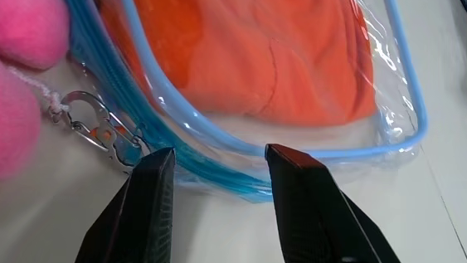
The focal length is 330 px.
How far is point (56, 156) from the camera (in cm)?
11.2
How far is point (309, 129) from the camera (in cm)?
17.8
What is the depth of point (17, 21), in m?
0.095
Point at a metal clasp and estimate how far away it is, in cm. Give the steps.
Pixel: (109, 135)
Opposite edges: (91, 142), (112, 113)
Apparent span = sqrt((112 - 91)^2 + (142 - 113)^2) = 36 px
Physical span: about 1.3 cm
Distance = focal length * physical span / apparent span = 330 * 1.3 / 36 = 11.9 cm
